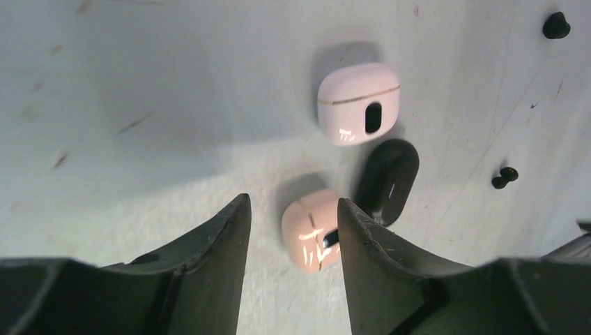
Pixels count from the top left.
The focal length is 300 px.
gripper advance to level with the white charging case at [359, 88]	0.054 m
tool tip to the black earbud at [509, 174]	0.273 m
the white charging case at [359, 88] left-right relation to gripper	right
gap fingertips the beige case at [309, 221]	0.034 m
